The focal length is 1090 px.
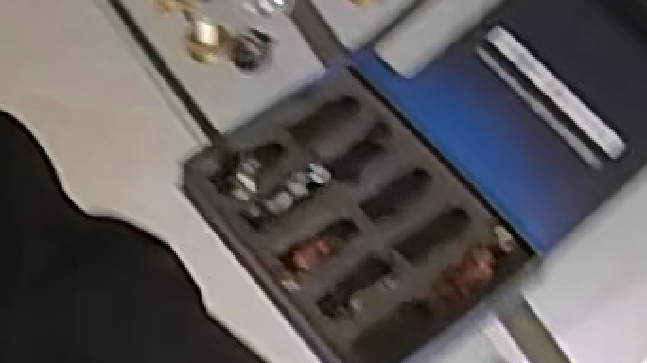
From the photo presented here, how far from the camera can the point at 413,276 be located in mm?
839

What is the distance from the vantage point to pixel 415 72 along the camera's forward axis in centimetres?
91.5

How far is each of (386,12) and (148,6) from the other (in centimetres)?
22.1

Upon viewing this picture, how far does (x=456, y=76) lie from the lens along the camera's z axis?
0.907m

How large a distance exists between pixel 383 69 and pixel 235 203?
0.173 metres

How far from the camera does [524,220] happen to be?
2.807 ft

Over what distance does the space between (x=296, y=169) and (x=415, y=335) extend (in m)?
0.165

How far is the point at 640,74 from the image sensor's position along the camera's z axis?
0.859 meters

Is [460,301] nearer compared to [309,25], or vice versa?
[460,301]

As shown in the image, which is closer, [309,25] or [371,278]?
[371,278]

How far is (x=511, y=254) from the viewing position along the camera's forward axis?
33.44 inches

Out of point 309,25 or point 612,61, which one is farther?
point 309,25

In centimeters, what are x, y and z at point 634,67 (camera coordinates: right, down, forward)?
(24.6, -9.1, 86.1)

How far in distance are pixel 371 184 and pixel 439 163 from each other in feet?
0.194

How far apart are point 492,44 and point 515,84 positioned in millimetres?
38

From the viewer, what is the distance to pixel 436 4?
36.30 inches

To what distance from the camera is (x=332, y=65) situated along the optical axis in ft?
3.058

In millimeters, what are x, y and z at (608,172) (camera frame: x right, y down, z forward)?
(220, -7, 843)

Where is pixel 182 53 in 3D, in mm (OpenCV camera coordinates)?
(-128, -116, 981)

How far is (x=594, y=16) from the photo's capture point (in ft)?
2.899

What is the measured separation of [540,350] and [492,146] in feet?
0.543
